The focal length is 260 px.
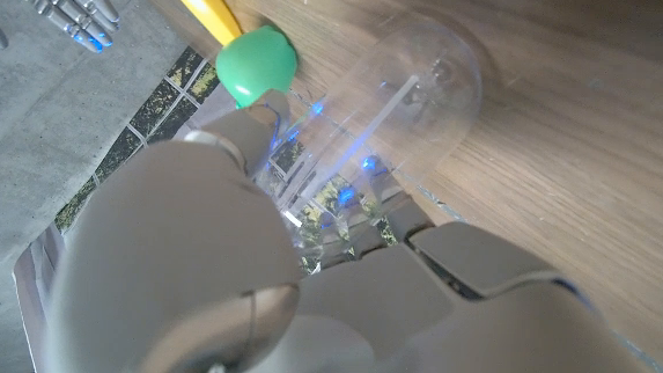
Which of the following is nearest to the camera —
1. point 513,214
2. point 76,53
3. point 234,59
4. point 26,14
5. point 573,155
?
point 573,155

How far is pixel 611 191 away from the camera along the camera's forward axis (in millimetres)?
122

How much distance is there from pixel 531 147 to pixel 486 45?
2.23 inches

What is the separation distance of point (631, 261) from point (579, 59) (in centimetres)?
12.2

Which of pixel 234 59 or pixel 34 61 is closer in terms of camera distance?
pixel 234 59

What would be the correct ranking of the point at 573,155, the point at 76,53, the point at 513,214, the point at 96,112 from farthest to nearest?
the point at 96,112 > the point at 76,53 > the point at 513,214 > the point at 573,155

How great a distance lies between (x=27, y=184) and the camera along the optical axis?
0.791 metres

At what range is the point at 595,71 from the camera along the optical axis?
0.307 feet

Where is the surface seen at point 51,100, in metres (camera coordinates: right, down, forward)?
(-0.807, -0.226, 0.738)

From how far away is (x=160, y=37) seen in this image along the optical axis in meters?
0.852

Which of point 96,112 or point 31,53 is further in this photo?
point 96,112

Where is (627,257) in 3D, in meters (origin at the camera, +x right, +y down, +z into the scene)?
(0.162, 0.036, 0.145)

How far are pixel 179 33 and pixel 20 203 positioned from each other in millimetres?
715

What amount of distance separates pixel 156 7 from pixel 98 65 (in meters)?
0.239

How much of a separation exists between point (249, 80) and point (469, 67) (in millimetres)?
185

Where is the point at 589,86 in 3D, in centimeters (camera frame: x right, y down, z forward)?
(9.3, -3.3, 9.8)

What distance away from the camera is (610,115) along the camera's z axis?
100mm

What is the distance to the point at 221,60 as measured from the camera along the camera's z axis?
240mm

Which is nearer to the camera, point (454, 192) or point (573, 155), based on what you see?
point (573, 155)

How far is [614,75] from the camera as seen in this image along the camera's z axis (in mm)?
91

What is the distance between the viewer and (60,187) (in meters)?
0.858

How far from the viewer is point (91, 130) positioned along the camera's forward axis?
33.17 inches

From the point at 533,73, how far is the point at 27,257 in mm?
1321
